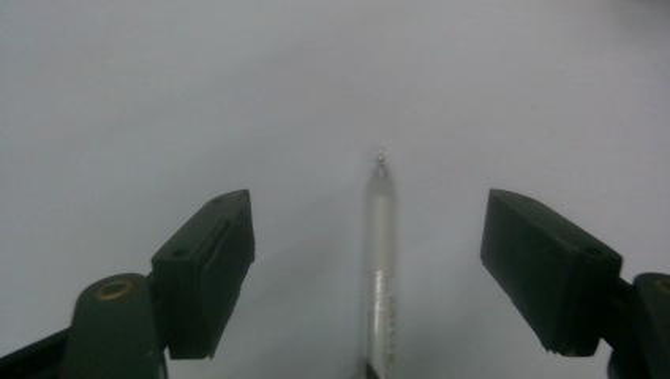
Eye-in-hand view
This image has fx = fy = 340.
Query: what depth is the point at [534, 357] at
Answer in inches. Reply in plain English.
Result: The camera is separated from the point at [534, 357] by 5.0 in.
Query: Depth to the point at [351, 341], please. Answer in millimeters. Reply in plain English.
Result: Measured from the camera, the point at [351, 341] is 127 mm away.
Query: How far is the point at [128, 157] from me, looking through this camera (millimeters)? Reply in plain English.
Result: The point at [128, 157] lies at roughly 150 mm from the camera.
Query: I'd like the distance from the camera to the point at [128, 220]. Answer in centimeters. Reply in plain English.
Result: Along the camera's viewing axis, the point at [128, 220] is 14.0 cm out.
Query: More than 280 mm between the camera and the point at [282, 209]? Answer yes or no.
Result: No
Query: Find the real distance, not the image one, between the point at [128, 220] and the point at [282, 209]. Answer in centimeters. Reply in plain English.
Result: The vector from the point at [128, 220] to the point at [282, 209] has a length of 6.3 cm.
